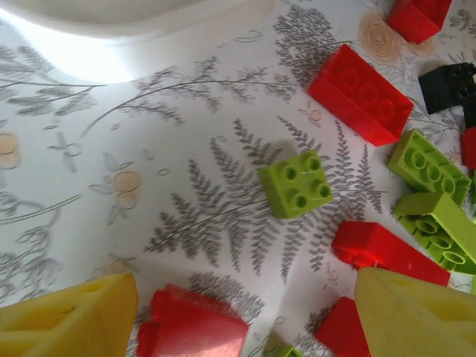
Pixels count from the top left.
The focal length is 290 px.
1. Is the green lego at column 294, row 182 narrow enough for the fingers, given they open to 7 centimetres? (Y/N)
Y
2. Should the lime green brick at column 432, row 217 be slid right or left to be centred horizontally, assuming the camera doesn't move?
left
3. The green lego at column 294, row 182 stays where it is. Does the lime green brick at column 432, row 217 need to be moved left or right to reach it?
left
